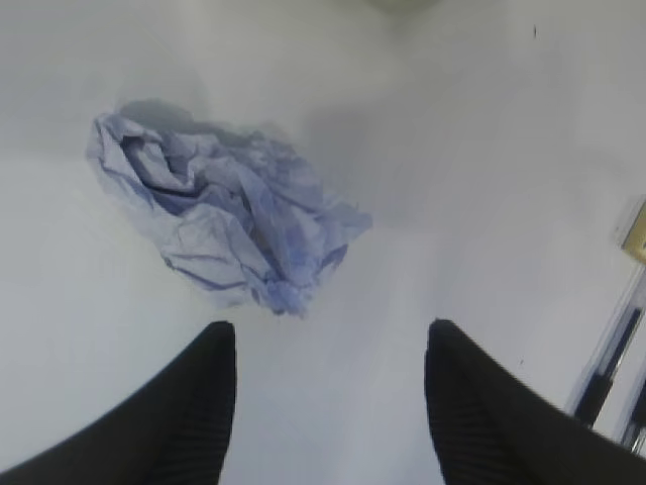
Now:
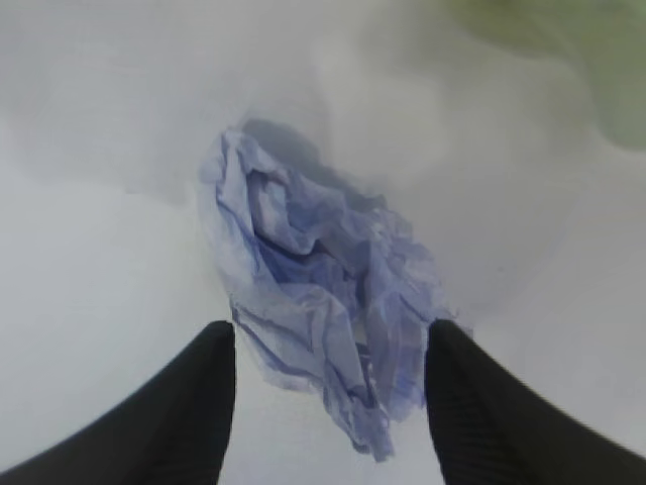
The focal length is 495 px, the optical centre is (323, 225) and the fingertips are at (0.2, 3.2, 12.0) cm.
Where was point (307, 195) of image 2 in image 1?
[185, 147]
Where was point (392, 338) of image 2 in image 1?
[275, 225]
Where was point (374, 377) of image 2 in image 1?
[279, 262]
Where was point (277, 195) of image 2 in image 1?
[154, 152]
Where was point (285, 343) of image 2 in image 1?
[208, 265]
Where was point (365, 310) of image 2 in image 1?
[252, 213]
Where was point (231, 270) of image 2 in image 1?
[138, 219]
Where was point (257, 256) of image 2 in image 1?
[151, 200]
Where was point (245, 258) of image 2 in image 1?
[140, 203]
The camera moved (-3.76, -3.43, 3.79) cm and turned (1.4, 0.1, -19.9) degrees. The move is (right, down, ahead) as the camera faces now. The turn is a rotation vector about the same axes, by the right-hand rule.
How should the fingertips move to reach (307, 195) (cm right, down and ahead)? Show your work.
Match in image 1: (185, 147)
Lens distortion: small
Corrected for the turn = (185, 147) rotated by (-1.4, -0.1, 19.9) degrees = (217, 117)
Disparity in x = 217 − 307 = -90 px
Pixels from centre = 217 − 323 = -106 px
Depth = (focal length × move right − pixels from centre × move ahead) / disparity = (495 × (-3.76) − (-106) × 3.79) / (-90) = (-1861.2 − (-401.74)) / (-90) = -1459.46 / (-90) = 16.2 cm
Right of the camera = (x − centre x) × depth / focal length = (307 − 323) × 16.2 / 495 = -0.5 cm
Down from the camera = (y − centre y) × depth / focal length = (195 − 225) × 16.2 / 495 = -1.0 cm
Offset = (right, down, depth) − fingertips = (-0.5, -1.0, 16.2) − (0.2, 3.2, 12.0) = (-0.7, -4.2, 4.2) cm
If I closed now, would that point be between the fingertips? no
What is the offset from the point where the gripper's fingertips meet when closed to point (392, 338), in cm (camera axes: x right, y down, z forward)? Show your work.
Match in image 1: (275, 225)
Lens distortion: small
Corrected for the turn = (275, 225) rotated by (-1.4, -0.1, 19.9) degrees = (275, 220)
Disparity in y = 220 − 338 = -118 px
Pixels from centre = 220 − 225 = -5 px
Depth = (focal length × move down − pixels from centre × move ahead) / disparity = (495 × (-3.43) − (-5) × 3.79) / (-118) = (-1697.85 − (-18.95)) / (-118) = -1678.9 / (-118) = 14.2 cm
Right of the camera = (x − centre x) × depth / focal length = (392 − 323) × 14.2 / 495 = 2.0 cm
Down from the camera = (y − centre y) × depth / focal length = (338 − 225) × 14.2 / 495 = 3.2 cm
Offset = (right, down, depth) − fingertips = (2.0, 3.2, 14.2) − (0.2, 3.2, 12.0) = (1.8, 0.0, 2.2) cm
If I closed now, would that point be between the fingertips? no
